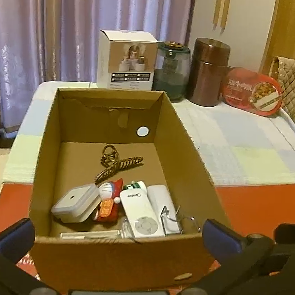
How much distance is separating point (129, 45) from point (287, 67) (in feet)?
1.900

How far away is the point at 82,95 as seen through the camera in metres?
0.475

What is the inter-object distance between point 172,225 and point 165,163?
0.140 m

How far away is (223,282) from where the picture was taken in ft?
0.213

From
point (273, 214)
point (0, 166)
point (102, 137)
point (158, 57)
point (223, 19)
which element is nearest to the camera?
point (273, 214)

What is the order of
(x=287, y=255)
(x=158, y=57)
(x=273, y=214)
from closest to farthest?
(x=287, y=255) → (x=273, y=214) → (x=158, y=57)

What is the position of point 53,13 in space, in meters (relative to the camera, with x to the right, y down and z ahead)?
(-0.513, -0.766, 1.248)

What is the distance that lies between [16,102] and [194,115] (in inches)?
54.08

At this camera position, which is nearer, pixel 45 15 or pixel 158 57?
pixel 158 57

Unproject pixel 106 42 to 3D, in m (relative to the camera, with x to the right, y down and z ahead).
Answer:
(-0.102, -0.275, 0.627)

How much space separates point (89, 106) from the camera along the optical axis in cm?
49.1

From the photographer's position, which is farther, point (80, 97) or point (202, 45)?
point (202, 45)

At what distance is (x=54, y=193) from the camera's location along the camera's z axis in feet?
1.372

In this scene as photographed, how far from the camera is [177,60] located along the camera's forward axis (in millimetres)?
687

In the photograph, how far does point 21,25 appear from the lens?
131.3 centimetres

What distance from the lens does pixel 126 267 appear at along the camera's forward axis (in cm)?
25.4

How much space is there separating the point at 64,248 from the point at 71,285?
0.089 metres

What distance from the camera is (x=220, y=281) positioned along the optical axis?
2.60 inches

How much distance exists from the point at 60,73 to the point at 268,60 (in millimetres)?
1198

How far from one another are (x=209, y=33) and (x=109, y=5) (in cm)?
60.2

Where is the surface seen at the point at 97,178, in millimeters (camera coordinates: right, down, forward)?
(-89, 55, 447)

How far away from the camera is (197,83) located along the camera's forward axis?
2.463ft

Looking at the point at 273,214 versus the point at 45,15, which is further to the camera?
the point at 45,15
